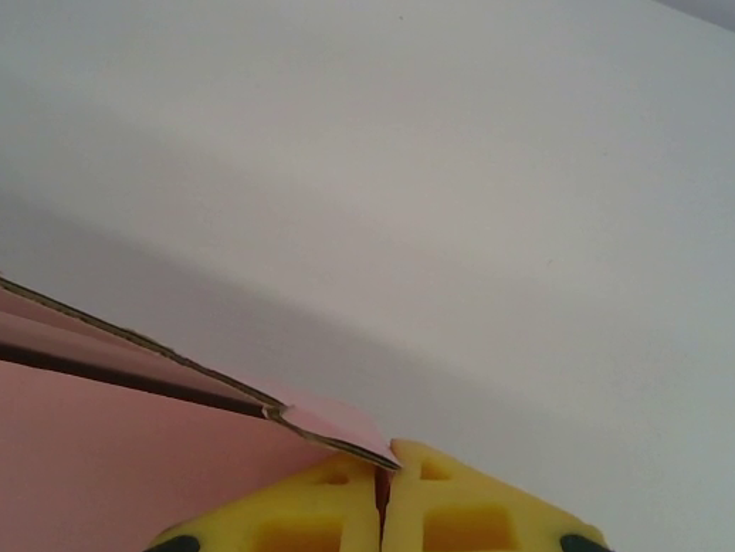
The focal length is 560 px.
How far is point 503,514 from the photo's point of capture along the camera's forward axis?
0.070 m

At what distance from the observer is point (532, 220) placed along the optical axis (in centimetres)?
29.3

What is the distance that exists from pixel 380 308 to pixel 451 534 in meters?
0.172

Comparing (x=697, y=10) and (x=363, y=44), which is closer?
(x=363, y=44)

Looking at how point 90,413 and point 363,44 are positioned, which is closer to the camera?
point 90,413

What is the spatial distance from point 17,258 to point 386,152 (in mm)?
179

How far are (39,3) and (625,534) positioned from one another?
15.30 inches

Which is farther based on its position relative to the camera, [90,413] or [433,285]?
[433,285]

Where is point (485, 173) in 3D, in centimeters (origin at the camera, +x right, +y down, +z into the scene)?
(6.6, -5.7, 30.5)

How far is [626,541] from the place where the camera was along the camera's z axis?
21.1cm

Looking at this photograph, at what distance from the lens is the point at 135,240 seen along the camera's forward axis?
0.237 metres

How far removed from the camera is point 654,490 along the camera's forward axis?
225 mm

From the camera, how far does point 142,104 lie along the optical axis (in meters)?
0.280

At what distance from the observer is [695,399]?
0.253 metres

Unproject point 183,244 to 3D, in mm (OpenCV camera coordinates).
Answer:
(-80, -14, 240)

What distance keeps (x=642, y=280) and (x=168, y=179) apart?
0.242 metres

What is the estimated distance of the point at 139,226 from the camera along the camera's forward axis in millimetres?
240
